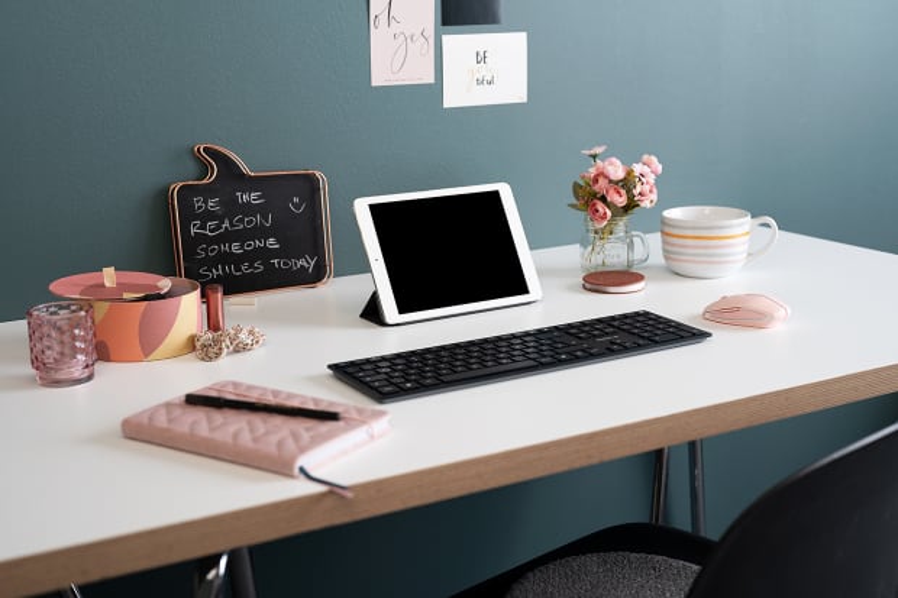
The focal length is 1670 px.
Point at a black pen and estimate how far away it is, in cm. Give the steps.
Location: (259, 407)
Edges: (184, 397), (339, 416)
Size in the image = sqrt((339 - 184)^2 + (416 - 397)^2) = 156 px
True size: about 14.9 cm
Distance from the camera = focal length * true size / size in the image = 1670 * 14.9 / 156 = 159.5 cm
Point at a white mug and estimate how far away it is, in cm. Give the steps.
Location: (711, 239)
Edges: (661, 242), (777, 236)
Size in the image = sqrt((777 - 661)^2 + (242 - 236)^2) = 116 px
True size: about 14.1 cm
Distance from the camera = focal length * true size / size in the image = 1670 * 14.1 / 116 = 203.0 cm
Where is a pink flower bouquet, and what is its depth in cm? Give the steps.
Location: (614, 186)
Edges: (569, 204), (659, 173)
Size in the image = sqrt((659 - 569)^2 + (204 - 173)^2) = 95 px
True size: about 11.6 cm
Distance from the camera = focal length * true size / size in the image = 1670 * 11.6 / 95 = 203.9 cm
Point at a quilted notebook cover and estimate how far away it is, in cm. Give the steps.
Location: (258, 427)
Edges: (122, 424), (383, 433)
Size in the image = sqrt((383 - 122)^2 + (433 - 424)^2) = 261 px
True size: about 23.9 cm
Distance from the camera = focal length * true size / size in the image = 1670 * 23.9 / 261 = 152.9 cm
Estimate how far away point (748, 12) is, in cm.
232.6
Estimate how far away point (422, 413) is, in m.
1.610
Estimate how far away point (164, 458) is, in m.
1.525
